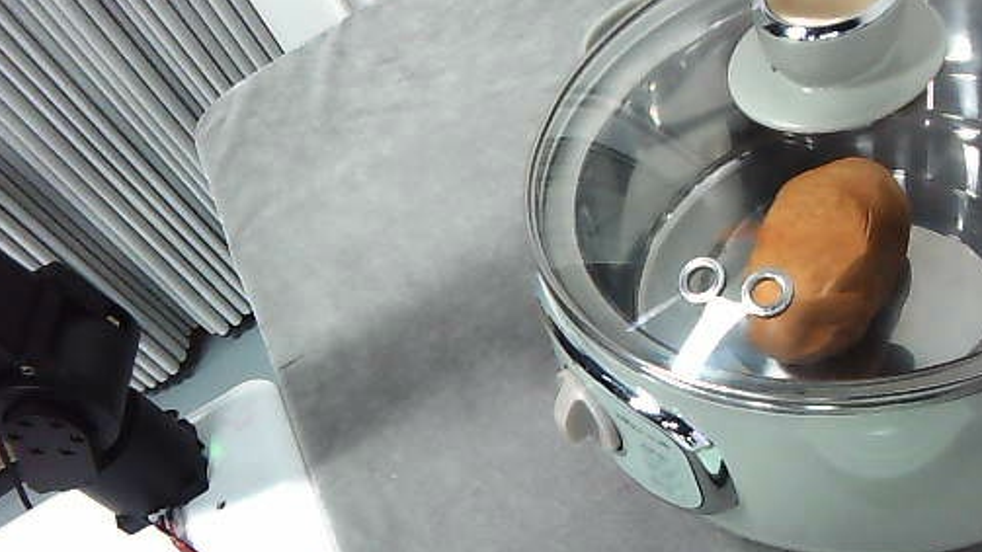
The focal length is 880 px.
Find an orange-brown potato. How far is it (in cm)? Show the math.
Position in the image: (832, 229)
Endpoints: (777, 359), (875, 162)
Size in pixels = sqrt((875 - 777)^2 + (359 - 162)^2) = 220 px
Actual size: about 8.8 cm
Depth = focal length * actual size / size in pixels = 880 * 8.8 / 220 = 35.2 cm
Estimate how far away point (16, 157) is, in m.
1.395
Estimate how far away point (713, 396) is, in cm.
28.3
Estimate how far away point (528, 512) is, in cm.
43.6
